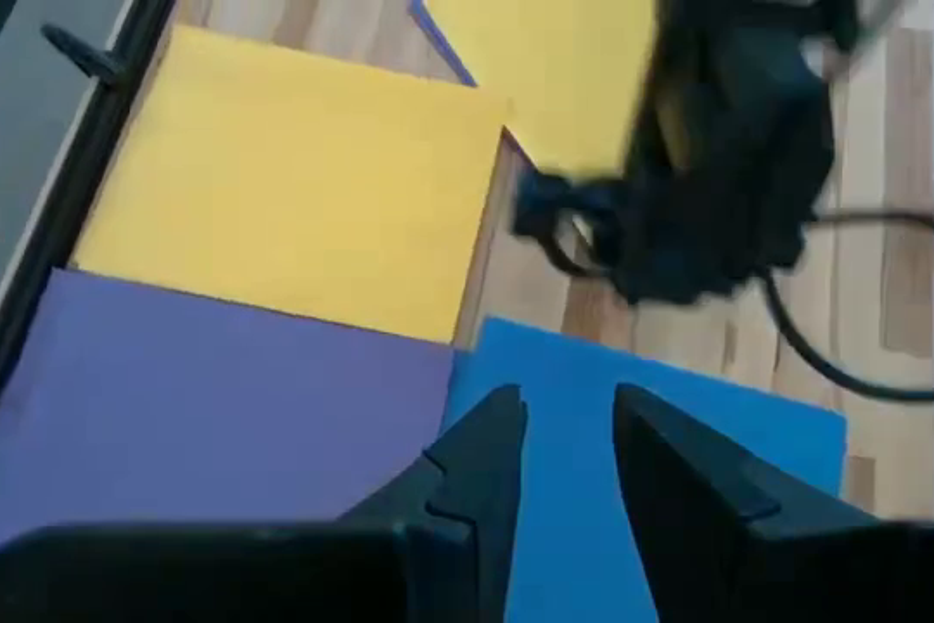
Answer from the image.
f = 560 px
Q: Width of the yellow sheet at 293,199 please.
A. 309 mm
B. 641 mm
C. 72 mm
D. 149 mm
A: A. 309 mm
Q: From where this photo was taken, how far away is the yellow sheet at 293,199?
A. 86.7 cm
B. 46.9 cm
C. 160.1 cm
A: B. 46.9 cm
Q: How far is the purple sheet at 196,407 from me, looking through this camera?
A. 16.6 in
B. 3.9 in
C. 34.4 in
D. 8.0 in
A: A. 16.6 in
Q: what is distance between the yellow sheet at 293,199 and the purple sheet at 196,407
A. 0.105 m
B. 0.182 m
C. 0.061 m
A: B. 0.182 m
